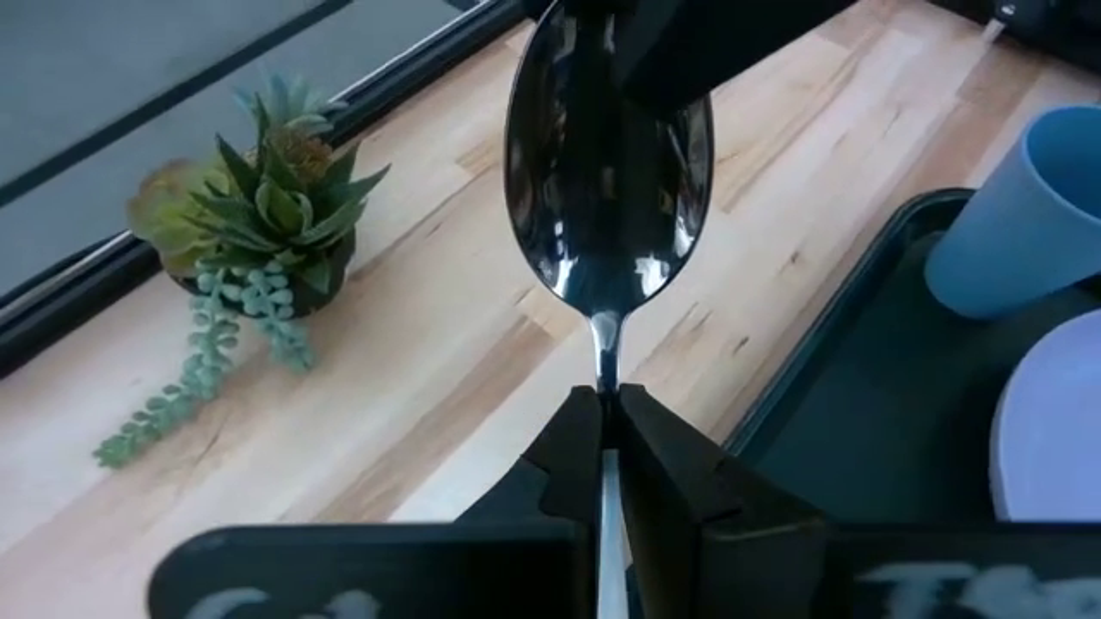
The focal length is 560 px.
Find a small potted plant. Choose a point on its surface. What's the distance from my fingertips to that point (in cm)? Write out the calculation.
Where the fingertips would meet: pixel (607, 412), depth ≈ 11.0 cm
Small potted plant: pixel (246, 217), depth ≈ 26.5 cm
Forward = object depth − fingertip depth = 26.5 − 11.0 = 15.5 cm
Right of the fingertips ≈ -15.8 cm
Down from the fingertips ≈ -6.6 cm
Straight-line distance = √(forward² + right² + down²) = √(15.5² + (-15.8)² + (-6.6)²) = 23.1 cm
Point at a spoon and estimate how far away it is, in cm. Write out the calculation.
Pixel: (609, 169)
Edge pixels: (505, 200), (699, 232)
Apparent span = √((699 − 505)² + (232 − 200)²) = 197 px
True span ≈ 3.4 cm
Distance = focal length × true span / apparent span = 560 × 3.4 / 197 = 9.7 cm
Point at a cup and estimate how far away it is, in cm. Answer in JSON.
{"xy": [1019, 248], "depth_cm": 28.6}
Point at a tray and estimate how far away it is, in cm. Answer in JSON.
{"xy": [862, 432], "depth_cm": 30.9}
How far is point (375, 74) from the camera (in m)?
0.422
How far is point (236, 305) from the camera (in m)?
0.291
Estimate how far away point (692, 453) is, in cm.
7.6
